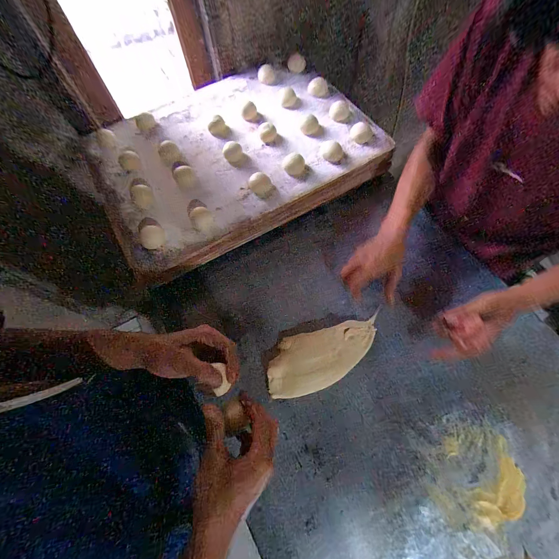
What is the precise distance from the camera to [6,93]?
52.5cm

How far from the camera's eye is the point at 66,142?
0.60 metres

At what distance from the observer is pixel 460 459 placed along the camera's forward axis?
420 millimetres

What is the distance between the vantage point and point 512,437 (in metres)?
0.43

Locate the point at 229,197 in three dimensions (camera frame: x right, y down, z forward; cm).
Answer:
(-10.3, -16.8, 54.8)

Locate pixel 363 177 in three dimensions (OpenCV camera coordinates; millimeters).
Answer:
(193, -232, 608)

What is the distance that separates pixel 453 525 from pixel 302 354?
32.2cm

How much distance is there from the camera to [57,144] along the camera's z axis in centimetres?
59.3

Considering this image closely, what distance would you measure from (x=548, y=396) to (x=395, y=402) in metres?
0.26

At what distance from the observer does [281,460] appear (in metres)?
0.42

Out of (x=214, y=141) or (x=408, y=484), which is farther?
(x=214, y=141)

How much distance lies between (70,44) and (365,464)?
3.118 ft

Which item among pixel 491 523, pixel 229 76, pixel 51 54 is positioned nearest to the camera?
pixel 491 523

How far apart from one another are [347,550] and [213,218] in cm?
57.6

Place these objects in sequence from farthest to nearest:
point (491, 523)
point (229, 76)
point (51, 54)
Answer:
point (229, 76) > point (51, 54) > point (491, 523)

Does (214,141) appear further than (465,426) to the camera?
Yes

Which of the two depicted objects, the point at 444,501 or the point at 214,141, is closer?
the point at 444,501

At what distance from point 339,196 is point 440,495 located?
56.2 cm

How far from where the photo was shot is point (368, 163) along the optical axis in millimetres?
602

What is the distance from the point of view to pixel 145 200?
1.813 feet

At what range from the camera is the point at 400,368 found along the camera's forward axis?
47.3 cm

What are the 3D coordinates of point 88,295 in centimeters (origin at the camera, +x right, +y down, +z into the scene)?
(-33.3, 2.7, 46.6)

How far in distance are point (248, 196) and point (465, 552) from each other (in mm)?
670
